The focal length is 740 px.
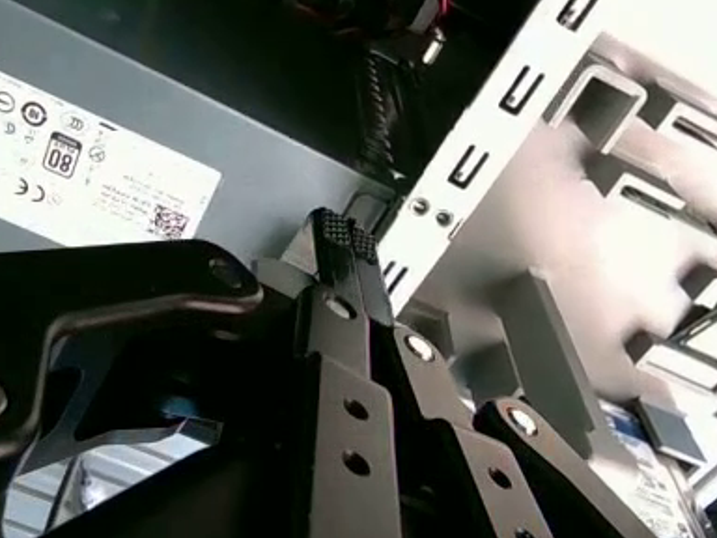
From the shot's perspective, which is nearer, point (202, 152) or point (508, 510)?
point (508, 510)

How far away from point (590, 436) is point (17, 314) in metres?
0.254

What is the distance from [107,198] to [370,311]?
0.107 metres

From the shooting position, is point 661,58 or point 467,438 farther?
point 661,58

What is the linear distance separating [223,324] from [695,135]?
29.9 centimetres

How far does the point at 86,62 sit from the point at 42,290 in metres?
0.119

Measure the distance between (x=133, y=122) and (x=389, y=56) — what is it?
16.4 cm

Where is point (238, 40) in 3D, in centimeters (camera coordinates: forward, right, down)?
(24.9, -4.1, -7.7)

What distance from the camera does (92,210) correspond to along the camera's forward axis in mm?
208

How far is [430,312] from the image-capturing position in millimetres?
408

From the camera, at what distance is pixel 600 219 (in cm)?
38.8

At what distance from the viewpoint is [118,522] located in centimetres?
7.0

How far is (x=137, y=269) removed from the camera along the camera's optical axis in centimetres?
10.1

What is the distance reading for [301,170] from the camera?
0.673ft

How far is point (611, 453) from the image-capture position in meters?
0.289

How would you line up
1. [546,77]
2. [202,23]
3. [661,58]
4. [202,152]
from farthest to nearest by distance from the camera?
1. [661,58]
2. [202,23]
3. [202,152]
4. [546,77]

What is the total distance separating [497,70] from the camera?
6.99 inches

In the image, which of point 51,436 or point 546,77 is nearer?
point 51,436

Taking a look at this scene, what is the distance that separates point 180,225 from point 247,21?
10.1 cm

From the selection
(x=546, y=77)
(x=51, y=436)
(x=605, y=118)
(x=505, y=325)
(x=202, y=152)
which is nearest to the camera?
(x=51, y=436)

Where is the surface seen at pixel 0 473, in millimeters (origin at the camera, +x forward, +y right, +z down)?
(67, -34, 20)

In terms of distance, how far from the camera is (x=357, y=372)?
4.35 inches

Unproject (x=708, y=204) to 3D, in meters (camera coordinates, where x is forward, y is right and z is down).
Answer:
(0.386, 0.173, -0.032)
